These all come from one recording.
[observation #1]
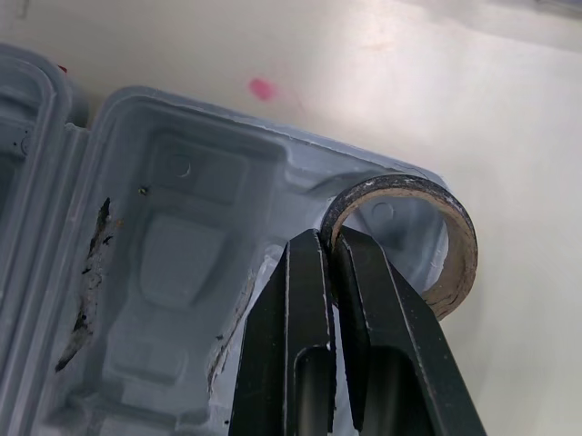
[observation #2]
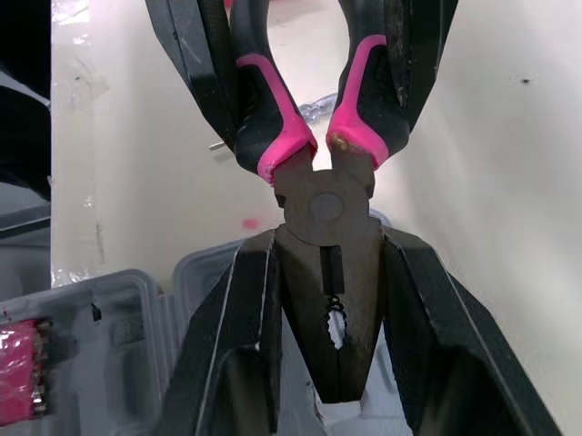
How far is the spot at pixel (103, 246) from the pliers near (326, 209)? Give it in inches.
~6.8 inches.
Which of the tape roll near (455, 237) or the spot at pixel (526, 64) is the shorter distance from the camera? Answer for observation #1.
The tape roll near (455, 237).
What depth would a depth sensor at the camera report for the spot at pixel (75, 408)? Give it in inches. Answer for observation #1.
~4.9 inches.
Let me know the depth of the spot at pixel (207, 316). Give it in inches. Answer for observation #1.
~5.0 inches.
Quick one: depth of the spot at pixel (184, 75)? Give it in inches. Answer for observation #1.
~4.9 inches.
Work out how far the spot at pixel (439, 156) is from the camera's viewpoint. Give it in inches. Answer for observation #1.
~5.0 inches.
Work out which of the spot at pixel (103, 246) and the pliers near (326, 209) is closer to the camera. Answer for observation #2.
The pliers near (326, 209).
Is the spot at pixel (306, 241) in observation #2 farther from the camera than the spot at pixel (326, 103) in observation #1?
No.
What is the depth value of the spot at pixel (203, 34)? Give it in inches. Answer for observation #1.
~4.9 inches.
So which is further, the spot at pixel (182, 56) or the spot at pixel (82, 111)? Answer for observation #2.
The spot at pixel (82, 111).
